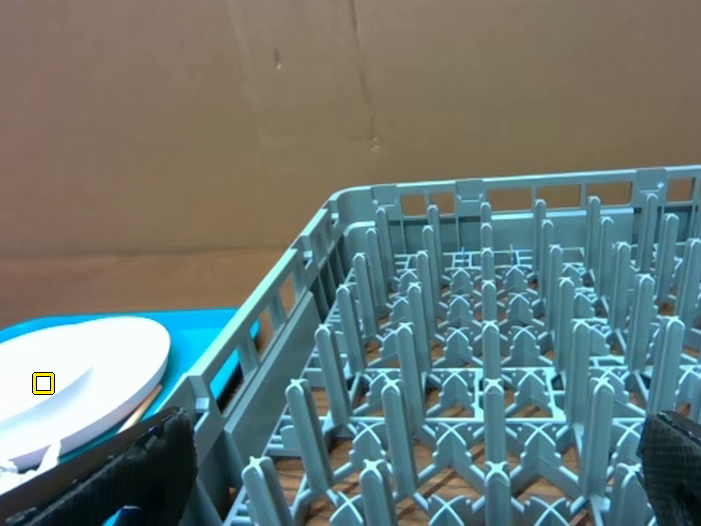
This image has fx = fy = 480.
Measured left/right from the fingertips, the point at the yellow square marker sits 28.0 centimetres to the left.
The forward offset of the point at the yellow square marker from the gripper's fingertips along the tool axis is 20.5 centimetres.
